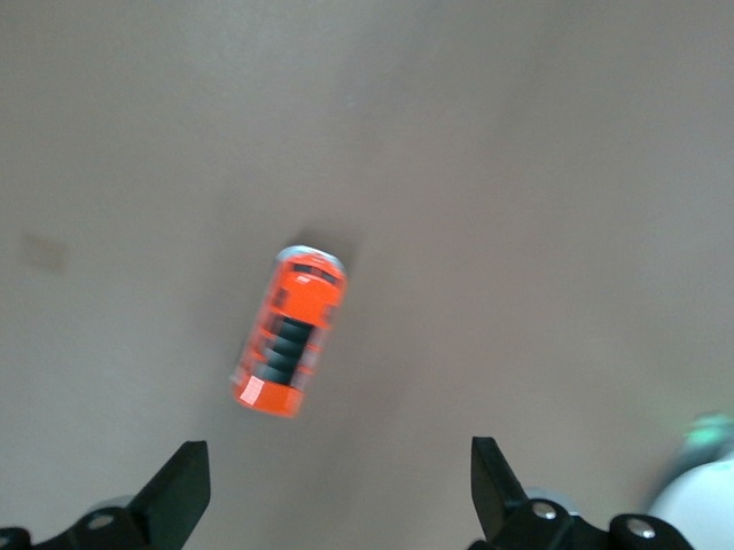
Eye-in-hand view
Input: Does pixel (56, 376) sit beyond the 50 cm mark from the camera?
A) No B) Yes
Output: A)
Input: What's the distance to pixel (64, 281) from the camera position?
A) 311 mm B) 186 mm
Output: A)
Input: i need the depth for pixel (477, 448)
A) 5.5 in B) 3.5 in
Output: A)
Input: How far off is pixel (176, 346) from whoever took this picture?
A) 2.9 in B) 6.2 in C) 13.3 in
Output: C)
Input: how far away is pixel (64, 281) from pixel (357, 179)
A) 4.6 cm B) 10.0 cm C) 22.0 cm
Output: C)
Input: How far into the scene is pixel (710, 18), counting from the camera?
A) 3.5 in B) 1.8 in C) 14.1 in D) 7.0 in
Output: C)
